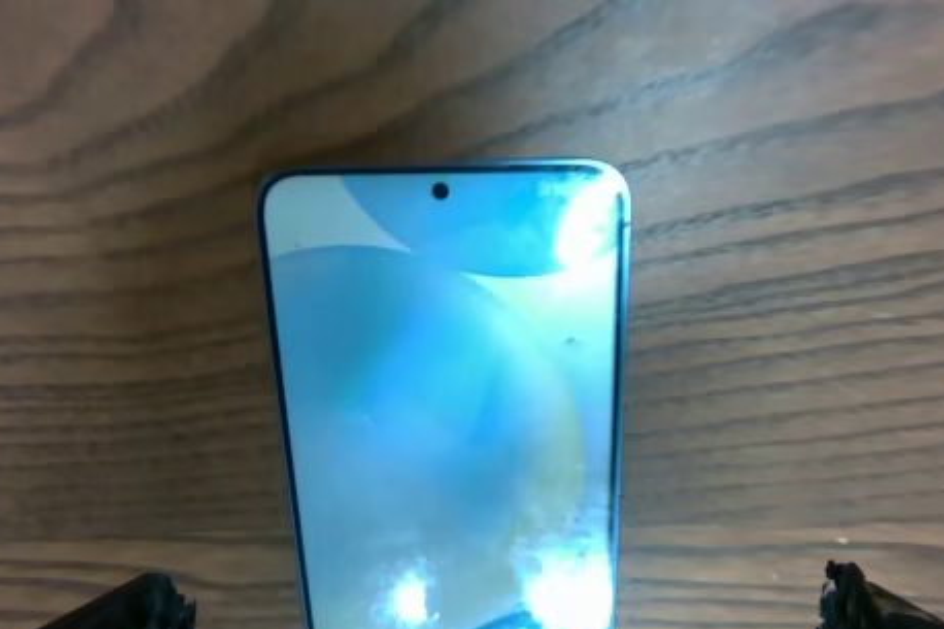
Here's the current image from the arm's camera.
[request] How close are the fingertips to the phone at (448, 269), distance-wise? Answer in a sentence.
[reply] Distance from the claw tips to the phone at (448, 269) is estimated at 68 millimeters.
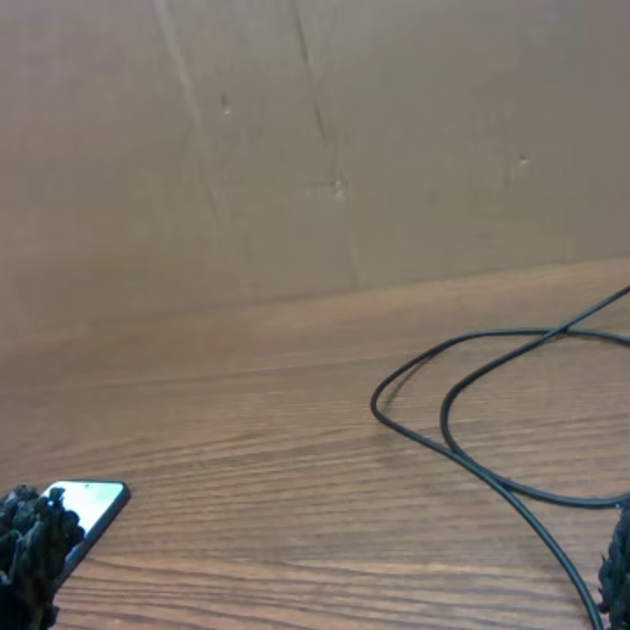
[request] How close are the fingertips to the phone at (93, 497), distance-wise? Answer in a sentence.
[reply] Distance from the claw tips to the phone at (93, 497) is estimated at 375 millimeters.
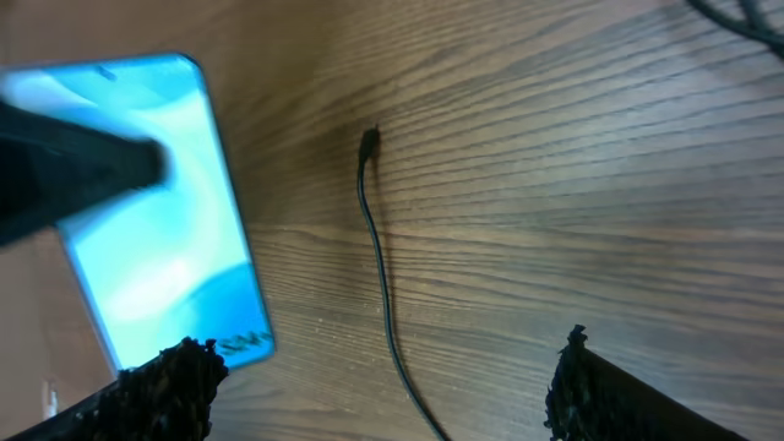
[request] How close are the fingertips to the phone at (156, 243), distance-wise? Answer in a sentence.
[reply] Distance from the claw tips to the phone at (156, 243) is estimated at 140 millimeters.
